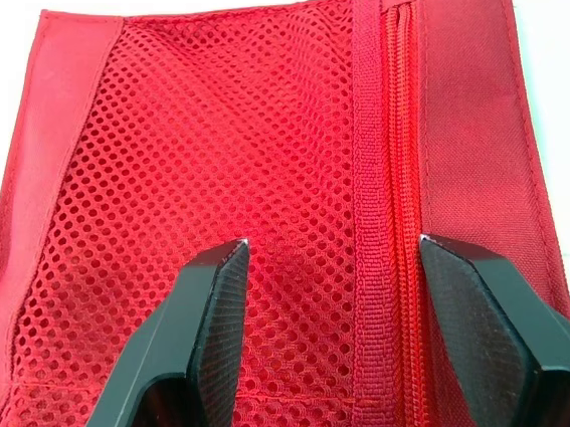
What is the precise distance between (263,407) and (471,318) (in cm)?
5.6

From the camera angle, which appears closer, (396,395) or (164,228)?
(396,395)

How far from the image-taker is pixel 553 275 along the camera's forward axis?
9.5cm

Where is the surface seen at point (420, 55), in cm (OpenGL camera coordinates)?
(4.3, 5.0, -12.2)

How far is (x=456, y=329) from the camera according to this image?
0.079 meters

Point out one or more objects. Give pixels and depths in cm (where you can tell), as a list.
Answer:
- zipper [407, 172]: 11.1 cm
- mesh panel [228, 152]

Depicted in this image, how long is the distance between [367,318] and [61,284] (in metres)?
0.095

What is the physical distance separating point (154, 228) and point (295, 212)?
0.048 meters

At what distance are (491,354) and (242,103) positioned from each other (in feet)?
0.359

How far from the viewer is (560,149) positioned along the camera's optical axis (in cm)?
10.4

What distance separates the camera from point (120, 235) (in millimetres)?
131

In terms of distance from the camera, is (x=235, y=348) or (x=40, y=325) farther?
(x=40, y=325)

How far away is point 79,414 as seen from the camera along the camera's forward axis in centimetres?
10.8

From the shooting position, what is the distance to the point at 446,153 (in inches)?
4.38

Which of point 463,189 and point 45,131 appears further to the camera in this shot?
point 45,131

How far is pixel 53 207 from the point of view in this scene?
0.139 m

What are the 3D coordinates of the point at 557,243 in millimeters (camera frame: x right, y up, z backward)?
(69, -8, -97)

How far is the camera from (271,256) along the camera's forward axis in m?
0.114
